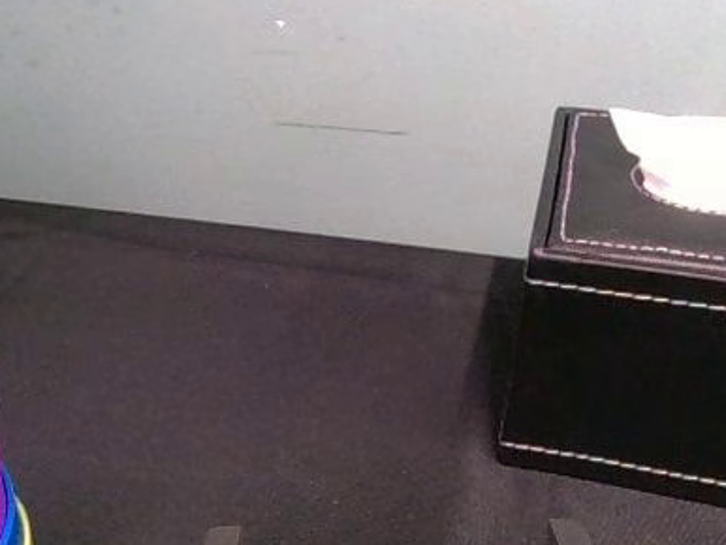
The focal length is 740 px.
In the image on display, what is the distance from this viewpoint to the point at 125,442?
29.1 cm

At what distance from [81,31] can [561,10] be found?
16.68 inches

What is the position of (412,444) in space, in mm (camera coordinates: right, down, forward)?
(20, 68, 291)

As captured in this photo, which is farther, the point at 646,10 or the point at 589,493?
the point at 646,10

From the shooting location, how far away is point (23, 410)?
1.008 feet

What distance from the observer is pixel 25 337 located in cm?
35.0

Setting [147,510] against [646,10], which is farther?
[646,10]

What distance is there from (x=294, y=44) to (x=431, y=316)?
0.364 meters

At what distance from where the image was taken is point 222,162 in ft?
2.369

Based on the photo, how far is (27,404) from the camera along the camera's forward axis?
310 millimetres

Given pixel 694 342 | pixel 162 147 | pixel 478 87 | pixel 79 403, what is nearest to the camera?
pixel 694 342

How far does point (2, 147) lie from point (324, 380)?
613 mm

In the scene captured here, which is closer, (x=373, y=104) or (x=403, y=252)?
(x=403, y=252)

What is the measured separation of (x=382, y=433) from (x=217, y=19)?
0.469m

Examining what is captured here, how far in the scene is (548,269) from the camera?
229 mm

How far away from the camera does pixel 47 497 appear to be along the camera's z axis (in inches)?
10.55

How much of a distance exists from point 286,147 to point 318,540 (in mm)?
491

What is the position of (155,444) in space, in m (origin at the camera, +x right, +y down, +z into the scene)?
(-0.083, 0.069, 0.291)

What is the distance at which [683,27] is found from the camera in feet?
1.821

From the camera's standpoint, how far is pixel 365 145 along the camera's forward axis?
0.672 metres

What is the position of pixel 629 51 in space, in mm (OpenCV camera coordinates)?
(201, -167, 573)

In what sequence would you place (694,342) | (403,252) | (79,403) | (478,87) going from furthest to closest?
(478,87)
(403,252)
(79,403)
(694,342)

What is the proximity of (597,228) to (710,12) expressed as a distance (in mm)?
392
